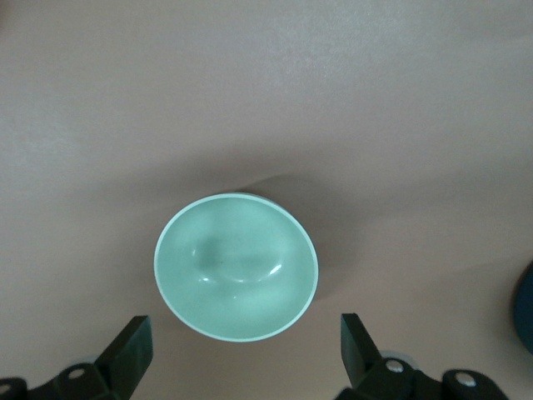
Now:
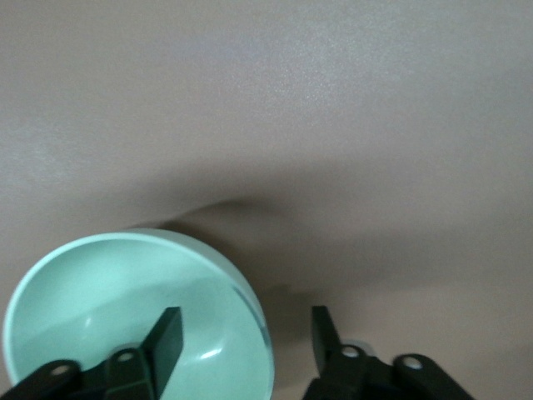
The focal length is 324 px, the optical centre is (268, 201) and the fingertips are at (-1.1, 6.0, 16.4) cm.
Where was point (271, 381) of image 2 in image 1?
[314, 292]
